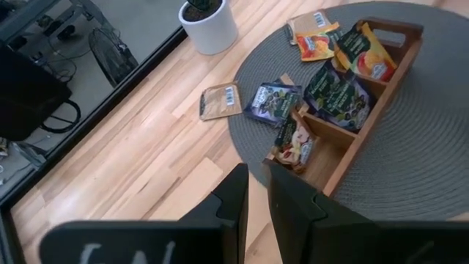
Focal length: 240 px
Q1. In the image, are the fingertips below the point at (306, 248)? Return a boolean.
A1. False.

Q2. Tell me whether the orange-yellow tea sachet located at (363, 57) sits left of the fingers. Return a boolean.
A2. False

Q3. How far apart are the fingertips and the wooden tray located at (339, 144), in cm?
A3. 21.3 cm.

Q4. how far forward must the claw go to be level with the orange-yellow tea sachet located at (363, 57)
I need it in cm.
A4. 22.4 cm.

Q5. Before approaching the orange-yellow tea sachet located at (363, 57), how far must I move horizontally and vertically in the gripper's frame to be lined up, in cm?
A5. 15.4 cm to the right, 4.4 cm up.

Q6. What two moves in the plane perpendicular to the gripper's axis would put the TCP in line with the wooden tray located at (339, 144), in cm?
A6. 11.5 cm to the right, 5.4 cm down.

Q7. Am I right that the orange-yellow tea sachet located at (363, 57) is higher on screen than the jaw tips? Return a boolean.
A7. True.

